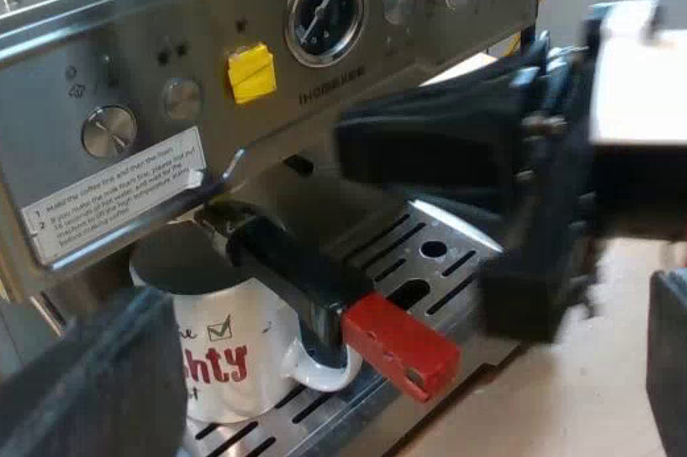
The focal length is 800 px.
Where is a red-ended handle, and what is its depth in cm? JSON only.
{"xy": [404, 350], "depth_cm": 29.4}
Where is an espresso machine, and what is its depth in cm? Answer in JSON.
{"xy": [181, 5], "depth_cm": 29.0}
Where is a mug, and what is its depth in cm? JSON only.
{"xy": [245, 357], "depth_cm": 41.8}
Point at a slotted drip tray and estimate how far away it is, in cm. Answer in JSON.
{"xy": [422, 262], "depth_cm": 54.5}
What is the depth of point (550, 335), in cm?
19.4
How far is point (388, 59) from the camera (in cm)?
38.2
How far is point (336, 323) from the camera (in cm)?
31.1
